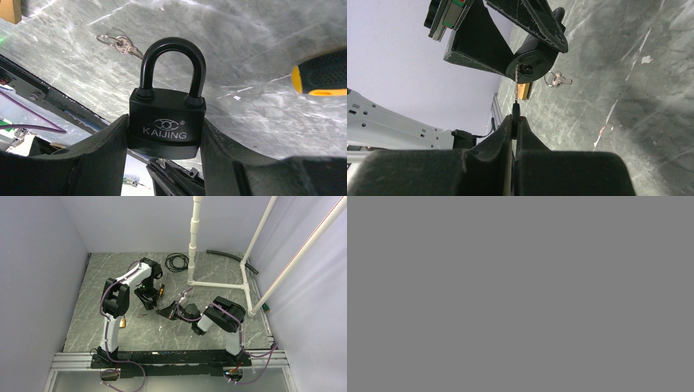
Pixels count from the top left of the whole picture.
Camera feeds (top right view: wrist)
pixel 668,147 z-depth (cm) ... 10.9
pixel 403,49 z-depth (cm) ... 55.2
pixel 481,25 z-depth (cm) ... 17.6
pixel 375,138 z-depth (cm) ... 27.4
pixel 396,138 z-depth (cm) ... 29.0
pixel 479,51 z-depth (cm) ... 16.6
